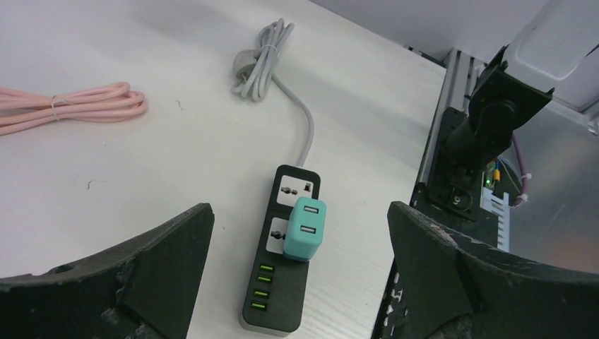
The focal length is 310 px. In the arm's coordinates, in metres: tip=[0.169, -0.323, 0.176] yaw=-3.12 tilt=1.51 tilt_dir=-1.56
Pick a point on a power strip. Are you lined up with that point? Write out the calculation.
Power strip: at (273, 304)
Spot straight below the gripper: (267, 285)
Error right in the image ≈ 0.006 m
Error up in the image ≈ -0.015 m
Image right, in the arm's axes = (cos(yaw), sin(yaw)) = (cos(-3.12), sin(-3.12)) = (-1.000, -0.022)
Image up, in the arm's axes = (-sin(yaw), cos(yaw)) = (0.022, -1.000)
Move = error right · image right + error up · image up = 0.006 · (-1.000, -0.022) + (-0.015) · (0.022, -1.000) = (-0.006, 0.015) m
New position = tip + move = (0.169, -0.323) + (-0.006, 0.015) = (0.163, -0.308) m
Length of the move = √((-0.006)² + 0.015²) = 0.016 m
Lined up (within 0.02 m)? 0.016 < 0.02, so yes
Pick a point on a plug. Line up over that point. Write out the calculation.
Plug: at (309, 213)
Spot straight below the gripper: (267, 285)
Error right in the image ≈ 0.025 m
Error up in the image ≈ 0.044 m
Image right, in the arm's axes = (cos(yaw), sin(yaw)) = (cos(-3.12), sin(-3.12)) = (-1.000, -0.022)
Image up, in the arm's axes = (-sin(yaw), cos(yaw)) = (0.022, -1.000)
Move = error right · image right + error up · image up = 0.025 · (-1.000, -0.022) + 0.044 · (0.022, -1.000) = (-0.024, -0.045) m
New position = tip + move = (0.169, -0.323) + (-0.024, -0.045) = (0.145, -0.368) m
Length of the move = √((-0.024)² + (-0.045)²) = 0.051 m
Lined up before moving (within 0.02 m)? 0.051 ≥ 0.02, so no
